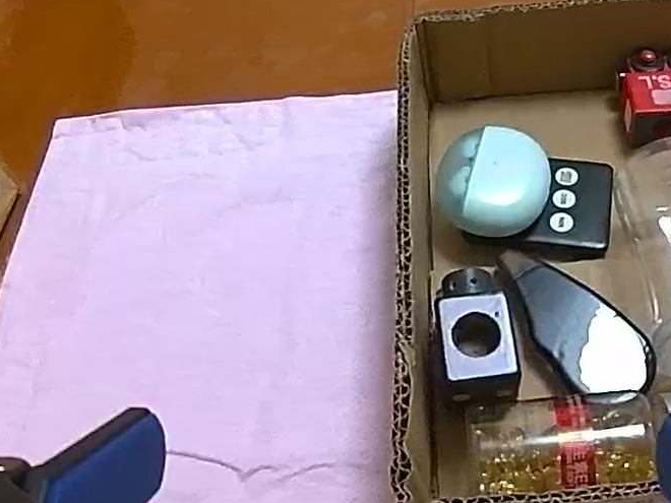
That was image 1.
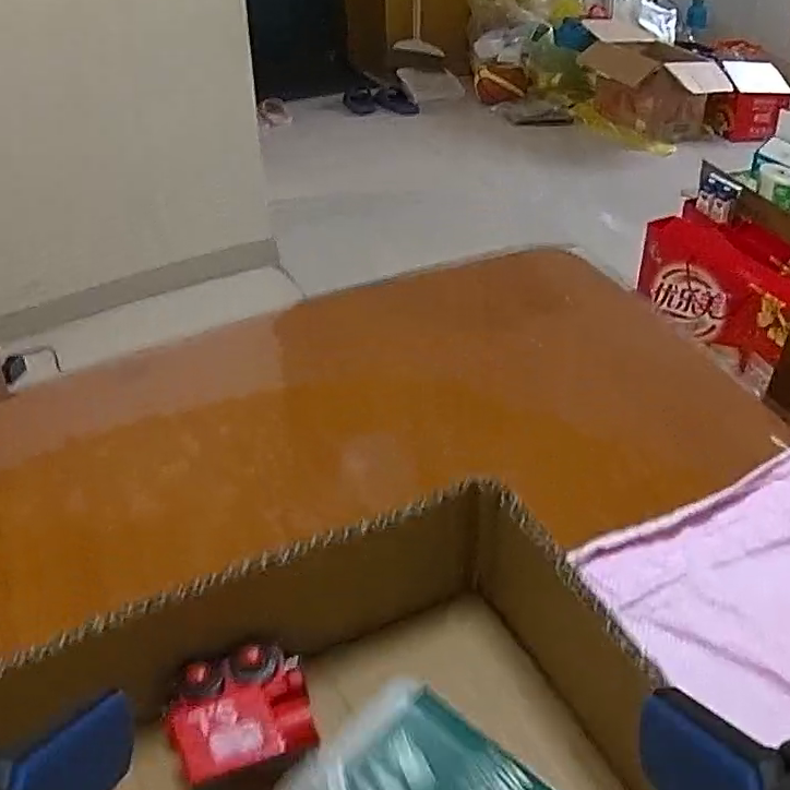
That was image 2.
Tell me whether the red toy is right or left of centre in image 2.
left
